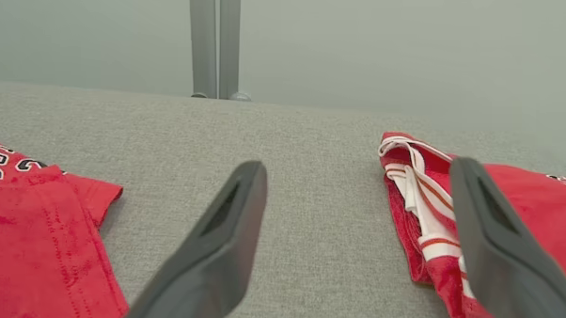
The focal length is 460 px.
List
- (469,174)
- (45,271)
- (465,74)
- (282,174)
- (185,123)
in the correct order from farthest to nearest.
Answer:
(465,74)
(185,123)
(282,174)
(45,271)
(469,174)

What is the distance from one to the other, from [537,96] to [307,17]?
41.4 centimetres

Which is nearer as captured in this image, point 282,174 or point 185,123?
point 282,174

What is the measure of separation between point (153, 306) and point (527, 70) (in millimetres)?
796

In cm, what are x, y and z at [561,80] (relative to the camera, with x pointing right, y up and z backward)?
(47.1, 13.2, -72.5)

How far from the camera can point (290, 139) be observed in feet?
1.362

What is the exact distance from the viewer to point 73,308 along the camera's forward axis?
242mm

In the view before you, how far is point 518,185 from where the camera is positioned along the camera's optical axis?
326 millimetres

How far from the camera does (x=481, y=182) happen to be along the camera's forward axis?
91 mm

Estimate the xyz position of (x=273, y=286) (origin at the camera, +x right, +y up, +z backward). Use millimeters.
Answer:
(-5, -72, -269)

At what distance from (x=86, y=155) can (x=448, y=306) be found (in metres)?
0.276

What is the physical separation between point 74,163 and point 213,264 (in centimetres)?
30.3

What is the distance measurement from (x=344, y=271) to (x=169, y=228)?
0.368 ft

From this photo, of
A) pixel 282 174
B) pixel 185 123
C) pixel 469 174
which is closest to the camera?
pixel 469 174

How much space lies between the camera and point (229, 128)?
1.386 feet

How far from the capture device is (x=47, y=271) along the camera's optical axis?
0.818 feet

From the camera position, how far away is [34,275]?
0.246 m

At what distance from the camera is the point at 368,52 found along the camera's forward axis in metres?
0.739

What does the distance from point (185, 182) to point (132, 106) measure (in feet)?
0.480

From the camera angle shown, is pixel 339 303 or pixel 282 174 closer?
pixel 339 303

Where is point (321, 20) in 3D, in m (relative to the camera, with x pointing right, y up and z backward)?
(0.060, 0.219, -0.721)

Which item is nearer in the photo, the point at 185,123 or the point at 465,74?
the point at 185,123

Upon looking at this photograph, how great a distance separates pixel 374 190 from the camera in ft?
1.164
